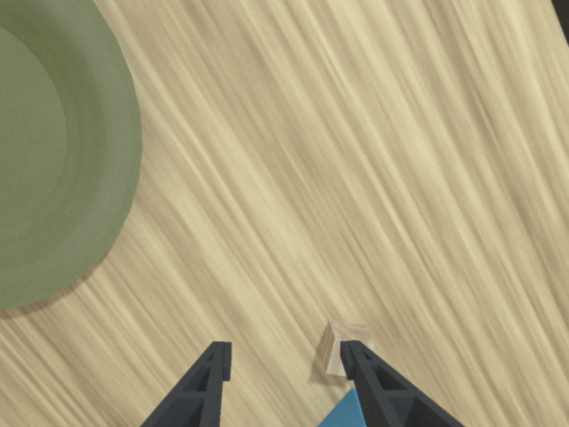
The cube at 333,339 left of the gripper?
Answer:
no
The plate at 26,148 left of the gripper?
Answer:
yes
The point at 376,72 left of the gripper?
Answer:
no
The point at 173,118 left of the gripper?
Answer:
yes
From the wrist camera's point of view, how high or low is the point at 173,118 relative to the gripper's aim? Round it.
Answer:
up by 6 centimeters
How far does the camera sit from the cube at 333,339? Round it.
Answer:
30 centimeters
